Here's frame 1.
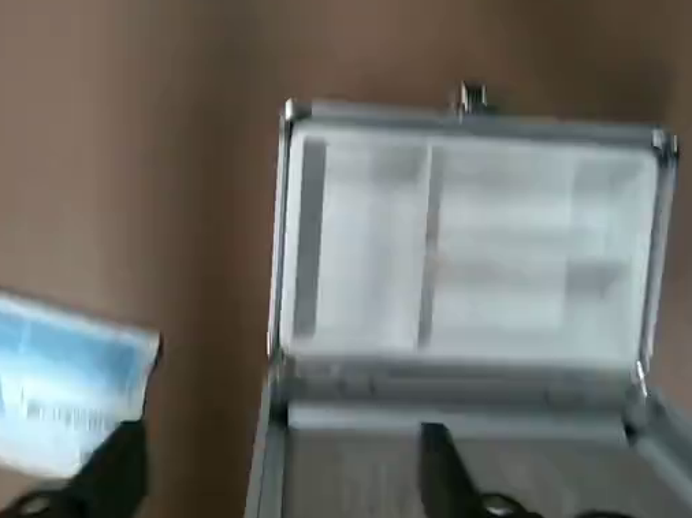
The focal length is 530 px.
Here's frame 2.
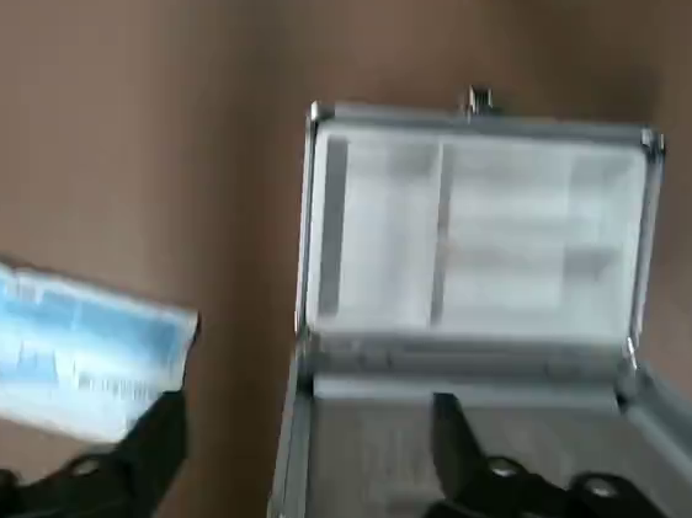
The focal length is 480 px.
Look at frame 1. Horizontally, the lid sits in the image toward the right.
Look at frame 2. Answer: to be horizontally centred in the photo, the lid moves left.
